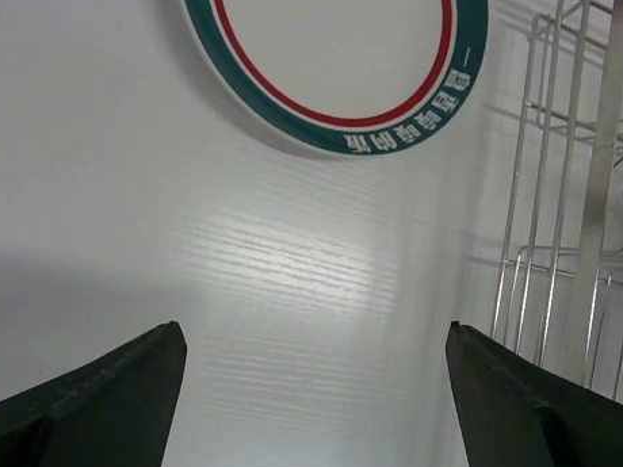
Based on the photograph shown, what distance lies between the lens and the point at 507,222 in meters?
0.377

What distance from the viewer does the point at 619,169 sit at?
42.2 centimetres

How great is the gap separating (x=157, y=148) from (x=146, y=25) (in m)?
0.064

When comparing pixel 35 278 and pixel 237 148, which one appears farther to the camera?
pixel 237 148

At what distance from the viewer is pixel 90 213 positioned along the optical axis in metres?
0.275

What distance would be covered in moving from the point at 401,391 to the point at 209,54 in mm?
232

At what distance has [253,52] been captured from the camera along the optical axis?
306mm

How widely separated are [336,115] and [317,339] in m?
0.134

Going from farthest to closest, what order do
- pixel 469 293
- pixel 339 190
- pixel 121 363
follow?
pixel 469 293
pixel 339 190
pixel 121 363

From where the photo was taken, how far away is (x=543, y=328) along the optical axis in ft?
1.264

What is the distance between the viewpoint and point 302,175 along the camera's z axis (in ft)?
1.045

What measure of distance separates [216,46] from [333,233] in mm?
123

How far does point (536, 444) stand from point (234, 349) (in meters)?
0.236

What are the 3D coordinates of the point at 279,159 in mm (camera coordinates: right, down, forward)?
(-18, -43, 313)

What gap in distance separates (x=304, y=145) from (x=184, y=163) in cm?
6.6

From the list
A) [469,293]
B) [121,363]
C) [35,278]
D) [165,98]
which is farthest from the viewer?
[469,293]

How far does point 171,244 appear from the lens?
0.949 ft

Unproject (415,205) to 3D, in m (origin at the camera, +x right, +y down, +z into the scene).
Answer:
(0.068, -0.018, 0.347)

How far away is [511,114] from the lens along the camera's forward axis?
1.246ft

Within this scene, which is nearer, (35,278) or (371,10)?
(35,278)

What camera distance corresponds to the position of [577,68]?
34.5 cm

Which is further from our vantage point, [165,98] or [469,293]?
[469,293]

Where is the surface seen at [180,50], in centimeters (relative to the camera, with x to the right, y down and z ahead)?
(-7.0, -9.7, 29.4)
